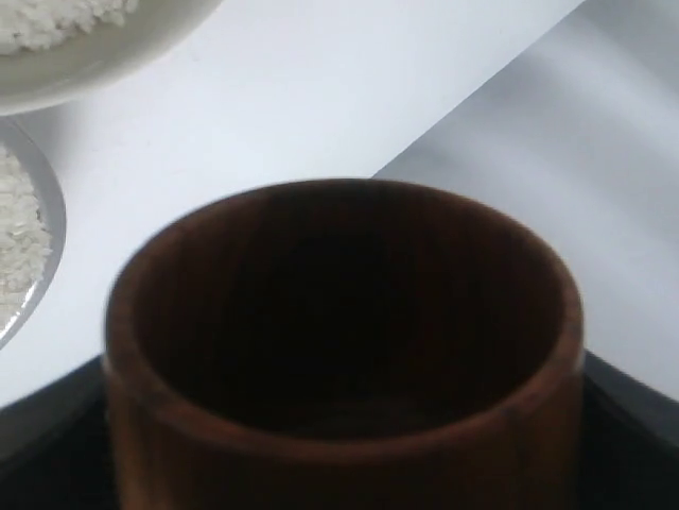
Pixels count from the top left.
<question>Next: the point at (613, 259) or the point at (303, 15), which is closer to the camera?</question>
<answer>point at (303, 15)</answer>
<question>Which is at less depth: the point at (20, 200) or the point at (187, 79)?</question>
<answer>point at (20, 200)</answer>
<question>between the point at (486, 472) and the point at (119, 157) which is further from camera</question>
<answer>point at (119, 157)</answer>
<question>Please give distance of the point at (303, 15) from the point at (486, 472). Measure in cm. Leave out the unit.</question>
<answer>24.6</answer>
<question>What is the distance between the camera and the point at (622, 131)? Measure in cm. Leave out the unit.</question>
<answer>59.1</answer>
